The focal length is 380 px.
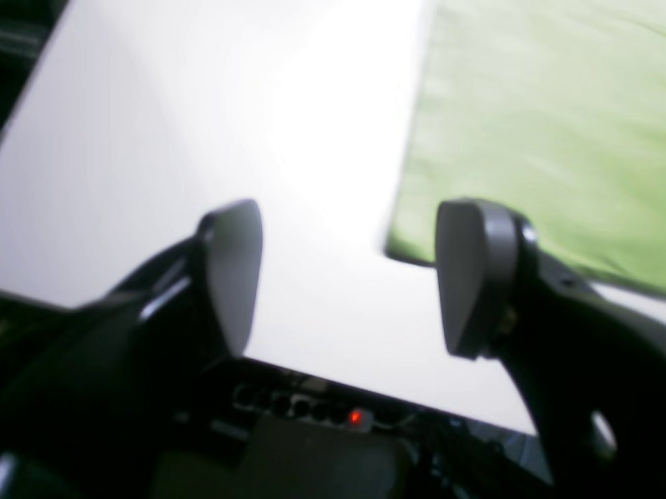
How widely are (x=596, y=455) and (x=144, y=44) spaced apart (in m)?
0.309

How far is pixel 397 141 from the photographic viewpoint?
0.791ft

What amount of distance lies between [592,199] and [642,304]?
0.235 ft

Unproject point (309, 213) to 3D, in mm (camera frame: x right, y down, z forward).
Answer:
(-14, -22, 230)

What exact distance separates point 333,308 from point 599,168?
0.199 meters

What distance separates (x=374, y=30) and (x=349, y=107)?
0.209 feet

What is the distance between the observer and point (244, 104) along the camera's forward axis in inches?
9.70

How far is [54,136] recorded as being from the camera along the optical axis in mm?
238

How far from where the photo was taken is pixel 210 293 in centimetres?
8.2

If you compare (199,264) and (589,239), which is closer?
(199,264)

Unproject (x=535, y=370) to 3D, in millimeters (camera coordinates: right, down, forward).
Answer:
(42, 25, 75)

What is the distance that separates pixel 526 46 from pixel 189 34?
23.3cm

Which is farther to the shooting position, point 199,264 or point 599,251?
point 599,251

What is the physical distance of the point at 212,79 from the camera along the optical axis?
0.822 feet

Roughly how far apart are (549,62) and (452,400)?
0.787 feet

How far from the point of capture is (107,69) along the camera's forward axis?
25.0 centimetres

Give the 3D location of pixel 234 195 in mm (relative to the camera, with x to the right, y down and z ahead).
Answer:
(-59, -32, 232)

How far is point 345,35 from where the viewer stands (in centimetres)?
26.0

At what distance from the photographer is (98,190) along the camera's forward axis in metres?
0.230

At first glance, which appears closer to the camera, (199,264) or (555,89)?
(199,264)

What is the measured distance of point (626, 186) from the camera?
23.7 cm
